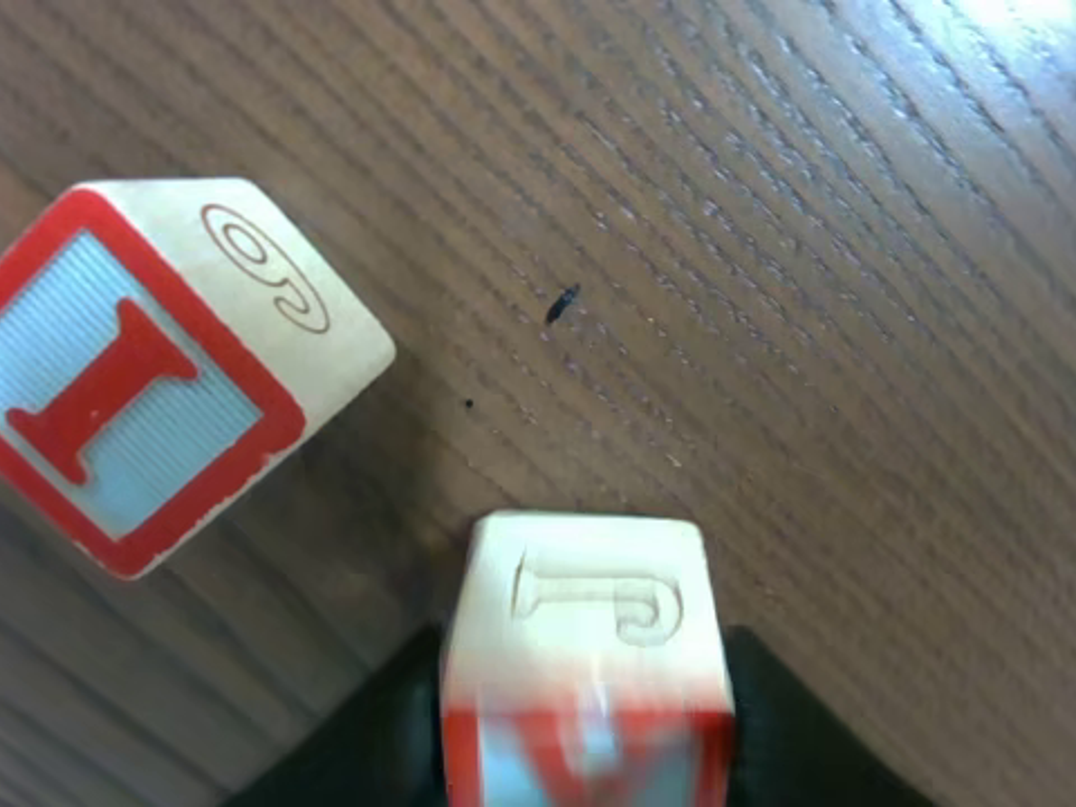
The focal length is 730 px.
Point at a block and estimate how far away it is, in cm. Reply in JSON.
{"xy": [158, 346], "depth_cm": 6.7}
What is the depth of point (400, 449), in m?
0.10
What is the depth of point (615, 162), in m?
0.09
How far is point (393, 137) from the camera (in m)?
0.09
